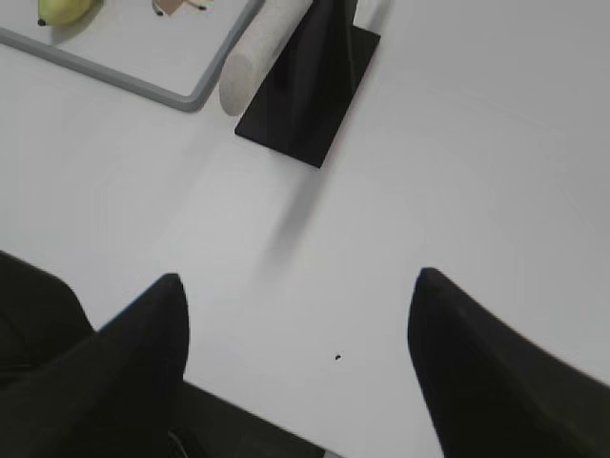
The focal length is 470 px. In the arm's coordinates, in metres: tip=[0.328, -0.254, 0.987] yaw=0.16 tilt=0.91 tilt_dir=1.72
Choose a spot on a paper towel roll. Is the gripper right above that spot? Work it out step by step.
Paper towel roll: pixel (262, 52)
Going straight down, the gripper lands at: (292, 399)
Offset right in the picture ~ -0.018 m
Offset up in the picture ~ 0.148 m
Picture right, in the arm's axes = (cos(yaw), sin(yaw)) = (cos(0.16), sin(0.16)) = (0.987, 0.159)
Picture up, in the arm's axes = (-sin(yaw), cos(yaw)) = (-0.159, 0.987)
Move = offset right * picture right + offset up * picture up = -0.018 * (0.987, 0.159) + 0.148 * (-0.159, 0.987) = (-0.041, 0.143) m
Target = tip + move = (0.328, -0.254) + (-0.041, 0.143) = (0.287, -0.111) m
Distance to move = sqrt((-0.041)**2 + 0.143**2) = 0.149 m
Lined up (within 0.02 m)? 0.149 >= 0.02, so no
